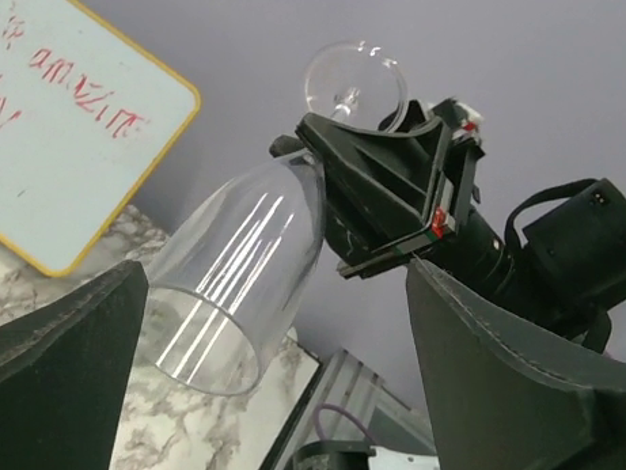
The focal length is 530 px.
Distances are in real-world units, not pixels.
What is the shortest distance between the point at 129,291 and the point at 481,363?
0.281 ft

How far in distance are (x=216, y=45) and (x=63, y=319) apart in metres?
0.67

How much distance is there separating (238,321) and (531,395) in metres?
0.14

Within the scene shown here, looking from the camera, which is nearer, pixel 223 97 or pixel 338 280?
pixel 223 97

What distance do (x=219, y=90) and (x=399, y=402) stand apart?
1.762 ft

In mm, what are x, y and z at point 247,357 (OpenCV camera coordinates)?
(-25, 46, 204)

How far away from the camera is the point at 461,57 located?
1.990 feet

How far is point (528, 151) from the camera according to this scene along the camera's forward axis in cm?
62.6

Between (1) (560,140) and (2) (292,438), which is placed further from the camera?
(2) (292,438)

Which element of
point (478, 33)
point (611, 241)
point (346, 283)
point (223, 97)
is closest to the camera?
point (611, 241)

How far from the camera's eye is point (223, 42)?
2.299ft

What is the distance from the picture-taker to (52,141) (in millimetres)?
612

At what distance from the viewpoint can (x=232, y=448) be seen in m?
0.61

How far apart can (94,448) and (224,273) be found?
93 mm

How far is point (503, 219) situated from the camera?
66.9 centimetres

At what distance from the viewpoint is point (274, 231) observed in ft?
0.69

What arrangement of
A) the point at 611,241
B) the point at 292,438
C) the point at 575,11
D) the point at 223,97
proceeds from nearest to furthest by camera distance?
the point at 611,241 < the point at 575,11 < the point at 292,438 < the point at 223,97

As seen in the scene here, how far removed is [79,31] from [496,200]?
552 mm

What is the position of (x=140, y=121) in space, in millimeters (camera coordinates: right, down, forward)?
(-207, -136, 624)

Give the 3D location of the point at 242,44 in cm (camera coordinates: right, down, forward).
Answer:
(-9.4, -25.4, 69.2)

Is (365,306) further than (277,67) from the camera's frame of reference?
Yes

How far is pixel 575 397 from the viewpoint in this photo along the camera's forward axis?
62 mm

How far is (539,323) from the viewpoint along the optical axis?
0.33 meters
